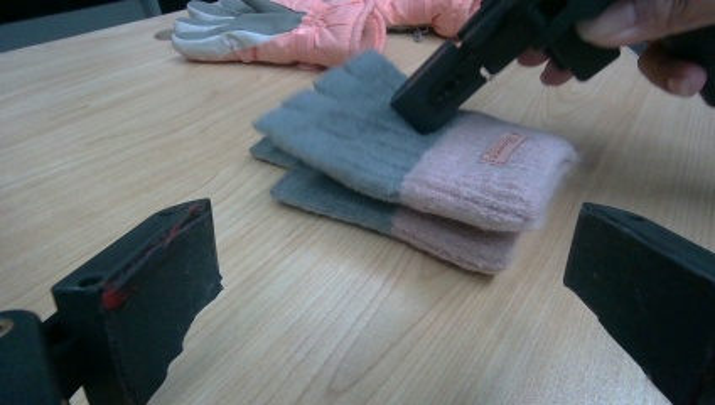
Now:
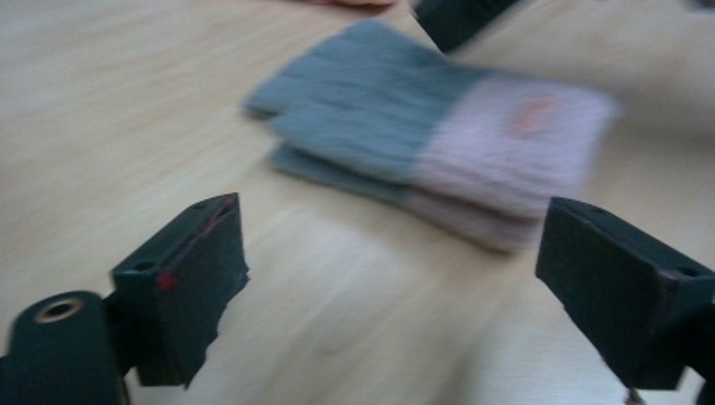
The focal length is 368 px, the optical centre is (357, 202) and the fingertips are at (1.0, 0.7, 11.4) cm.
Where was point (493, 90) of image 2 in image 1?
[469, 128]
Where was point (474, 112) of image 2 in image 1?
[454, 144]
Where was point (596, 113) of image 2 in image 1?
[556, 152]
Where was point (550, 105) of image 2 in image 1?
[517, 141]
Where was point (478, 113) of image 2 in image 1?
[457, 145]
